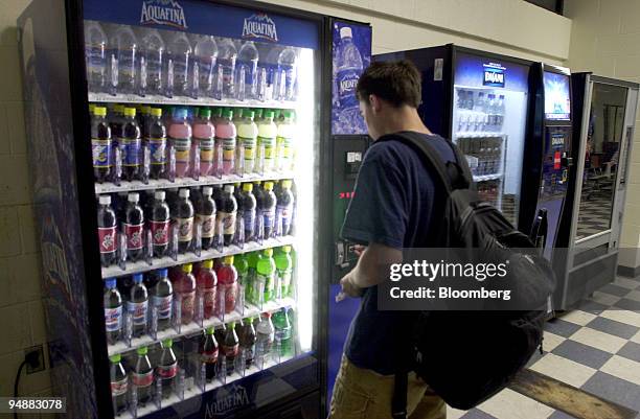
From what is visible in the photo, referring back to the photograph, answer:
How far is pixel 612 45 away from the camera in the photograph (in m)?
5.39

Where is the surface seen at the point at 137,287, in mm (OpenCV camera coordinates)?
(-761, 327, 1996)

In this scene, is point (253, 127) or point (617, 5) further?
point (617, 5)

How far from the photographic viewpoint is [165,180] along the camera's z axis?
1.95m

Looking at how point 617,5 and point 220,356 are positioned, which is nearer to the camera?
point 220,356

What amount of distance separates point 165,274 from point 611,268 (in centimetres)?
439

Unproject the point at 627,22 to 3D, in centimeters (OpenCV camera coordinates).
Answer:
(336, -204, 522)

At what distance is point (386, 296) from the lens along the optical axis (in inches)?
65.0

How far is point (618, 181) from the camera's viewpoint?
180 inches

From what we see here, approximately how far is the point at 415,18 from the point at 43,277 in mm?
3177

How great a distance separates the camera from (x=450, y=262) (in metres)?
1.58

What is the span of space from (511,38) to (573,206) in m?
2.07

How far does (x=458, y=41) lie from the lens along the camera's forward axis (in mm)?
4406

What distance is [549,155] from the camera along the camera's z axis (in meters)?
3.50

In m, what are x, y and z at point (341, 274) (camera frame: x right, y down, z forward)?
(0.11, 0.33, 2.42)

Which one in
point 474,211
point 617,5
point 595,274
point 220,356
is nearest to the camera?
point 474,211

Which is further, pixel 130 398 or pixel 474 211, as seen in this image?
pixel 130 398

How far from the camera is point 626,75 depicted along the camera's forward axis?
5320 mm

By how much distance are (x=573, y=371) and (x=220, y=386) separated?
250 centimetres

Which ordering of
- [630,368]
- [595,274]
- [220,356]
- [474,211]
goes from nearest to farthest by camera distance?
[474,211] < [220,356] < [630,368] < [595,274]

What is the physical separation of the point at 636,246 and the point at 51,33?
589 centimetres

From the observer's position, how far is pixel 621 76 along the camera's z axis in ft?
17.6

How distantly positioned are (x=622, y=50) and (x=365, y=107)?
4947 millimetres
